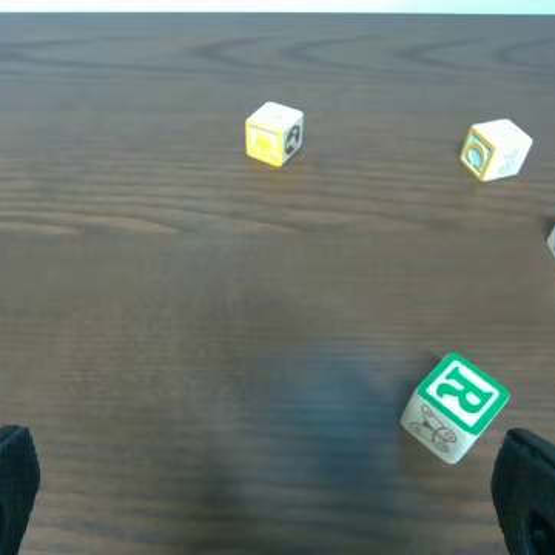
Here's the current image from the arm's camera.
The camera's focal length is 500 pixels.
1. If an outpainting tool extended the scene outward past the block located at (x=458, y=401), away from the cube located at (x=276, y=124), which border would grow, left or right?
Right
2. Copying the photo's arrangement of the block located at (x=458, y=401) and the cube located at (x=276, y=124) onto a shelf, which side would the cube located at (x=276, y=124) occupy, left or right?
Left
